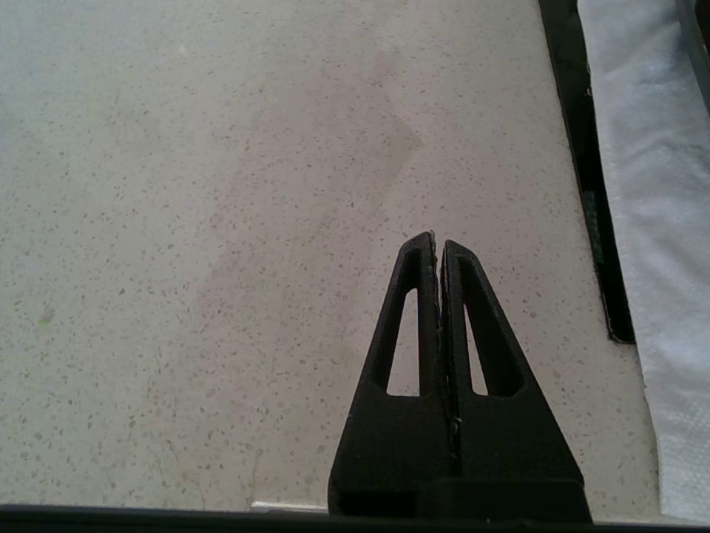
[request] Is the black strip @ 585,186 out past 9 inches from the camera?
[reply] yes
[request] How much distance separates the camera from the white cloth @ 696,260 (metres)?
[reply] The camera is 0.323 metres from the white cloth @ 696,260.
